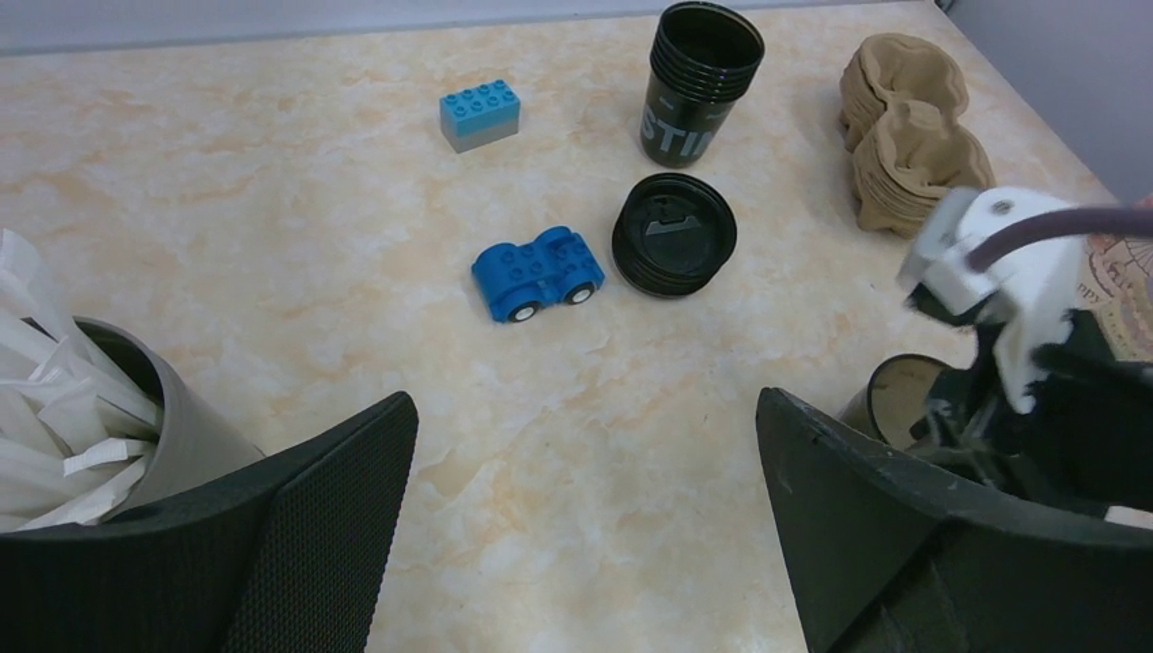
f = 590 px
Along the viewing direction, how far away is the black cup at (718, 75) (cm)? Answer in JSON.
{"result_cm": 45.6}
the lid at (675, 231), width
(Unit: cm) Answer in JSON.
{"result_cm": 9.0}
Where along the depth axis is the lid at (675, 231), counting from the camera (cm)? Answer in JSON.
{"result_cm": 47.0}
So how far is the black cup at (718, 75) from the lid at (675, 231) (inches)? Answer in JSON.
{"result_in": 4.9}
